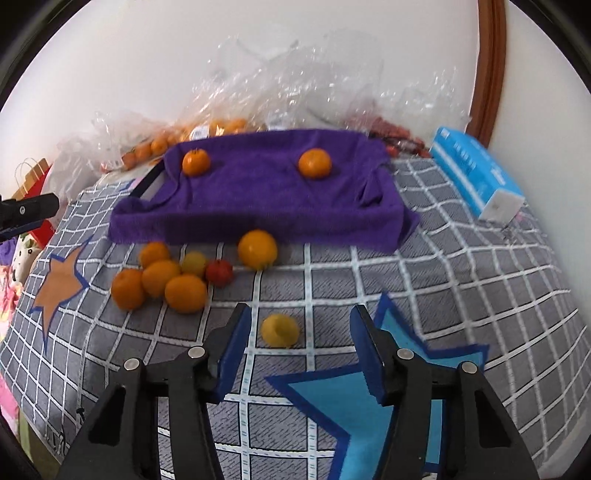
Question: Taking the blue star as the reference point, is the blue tissue pack to the right or to the left in the picture?
Answer: Right.

Question: To get the blue star onto the purple towel @ [266, 192], is the required image direction down or up?
Answer: Up.

Question: Looking at the picture, is the blue tissue pack down or up from the small yellow fruit @ [280, 329]? Just say which.
Answer: Up.

Question: Given a 0.56 inches finger opening, is the small yellow fruit @ [280, 329] narrow enough?
Answer: Nope.

Question: To reach where the blue star sits, must the purple towel @ [266, 192] move closer to the camera or farther from the camera?
Answer: Closer.

Question: The purple towel @ [266, 192] is where the blue star has to end up. Which way does it move, left or right?
Answer: Left.

Question: The small yellow fruit @ [280, 329] stays where it is. Does the blue tissue pack need to be moved left or right to reach it?
Answer: Left.

Question: The blue star is the target. Does the blue tissue pack need to go farther from the camera or closer to it to reach it? Answer with one word.
Answer: Closer.

